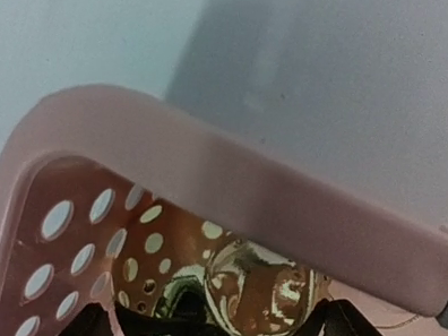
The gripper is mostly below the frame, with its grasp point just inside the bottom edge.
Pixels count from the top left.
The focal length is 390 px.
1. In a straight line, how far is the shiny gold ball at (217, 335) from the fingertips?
Approx. 1.4 centimeters
